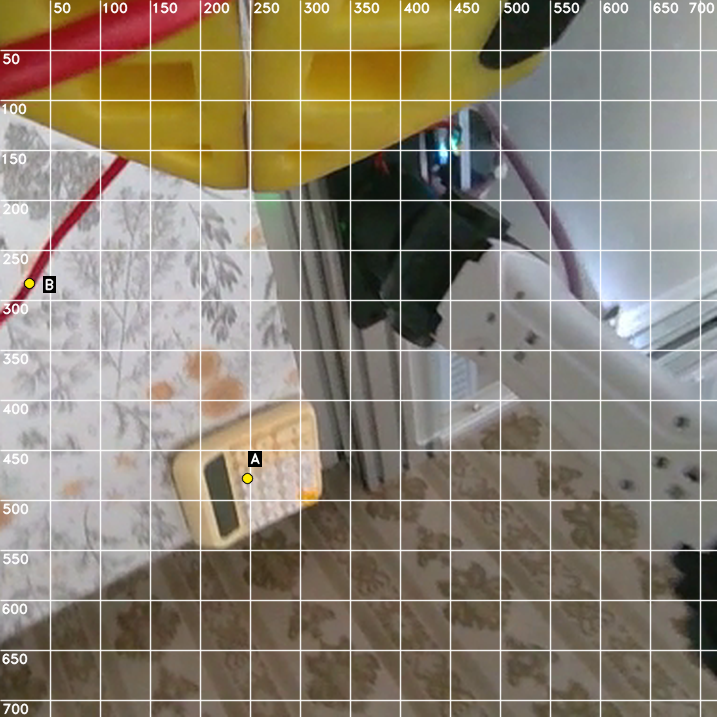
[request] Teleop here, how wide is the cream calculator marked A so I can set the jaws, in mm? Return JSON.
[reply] {"result_mm": 129}
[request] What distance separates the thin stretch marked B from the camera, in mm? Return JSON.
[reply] {"result_mm": 457}
